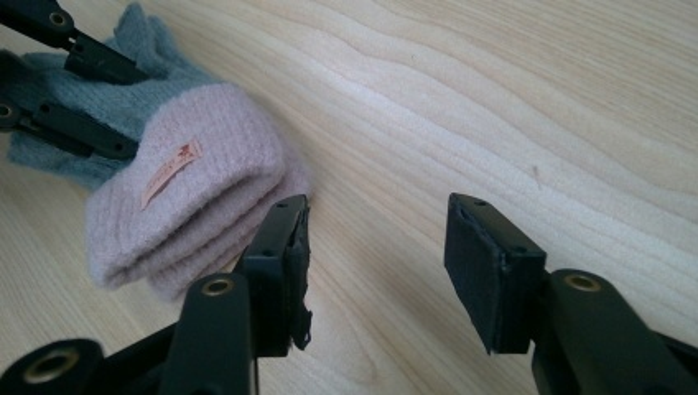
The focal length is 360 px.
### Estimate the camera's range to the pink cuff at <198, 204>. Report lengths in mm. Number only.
123

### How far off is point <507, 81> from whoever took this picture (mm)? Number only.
157

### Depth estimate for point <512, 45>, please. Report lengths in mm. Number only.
162

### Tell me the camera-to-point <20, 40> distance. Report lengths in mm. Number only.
223

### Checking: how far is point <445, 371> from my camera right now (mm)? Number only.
128

